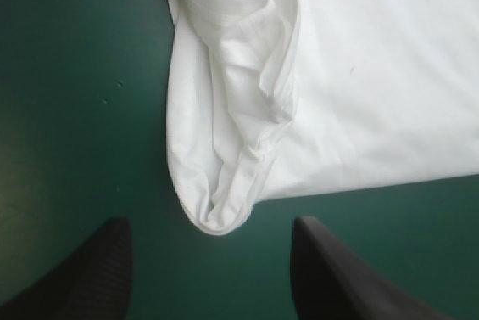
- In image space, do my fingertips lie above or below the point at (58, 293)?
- In the picture, the fingertips are above the point at (58, 293).
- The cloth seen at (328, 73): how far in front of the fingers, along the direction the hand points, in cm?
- 16.0 centimeters.
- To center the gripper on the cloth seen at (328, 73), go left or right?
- The cloth seen at (328, 73)? right.
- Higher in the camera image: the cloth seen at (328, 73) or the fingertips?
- In the camera image, the cloth seen at (328, 73) appears higher than the fingertips.
